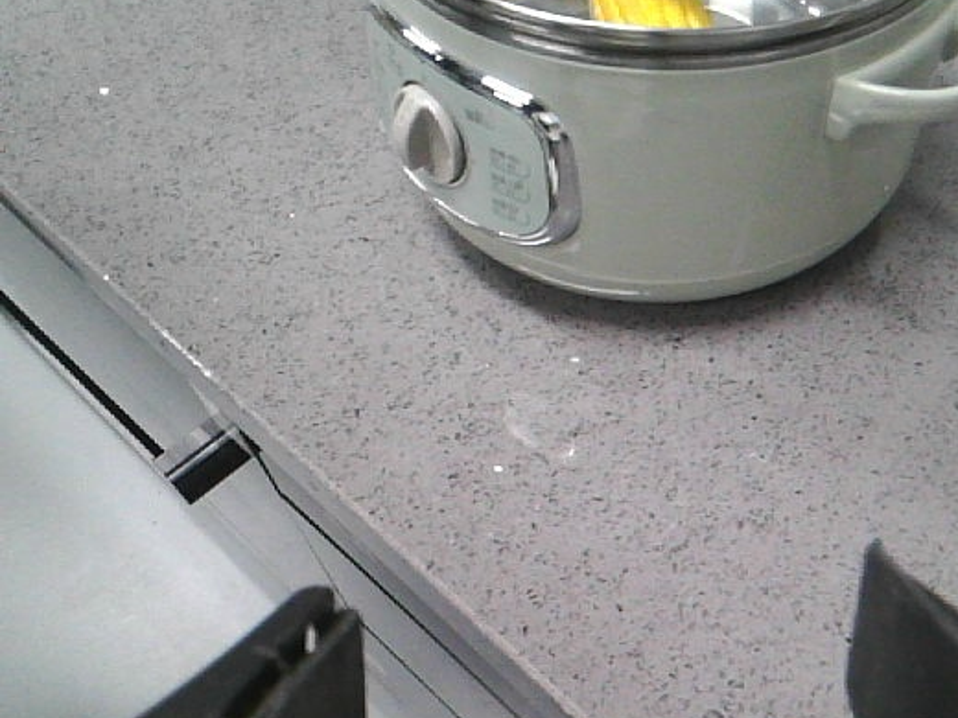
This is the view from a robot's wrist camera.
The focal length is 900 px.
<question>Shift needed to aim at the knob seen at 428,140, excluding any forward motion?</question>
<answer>You'd go 6.4 cm to the left and 4.0 cm up.</answer>
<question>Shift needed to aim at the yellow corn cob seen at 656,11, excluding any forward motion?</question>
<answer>You'd go 2.5 cm to the right and 8.8 cm up.</answer>
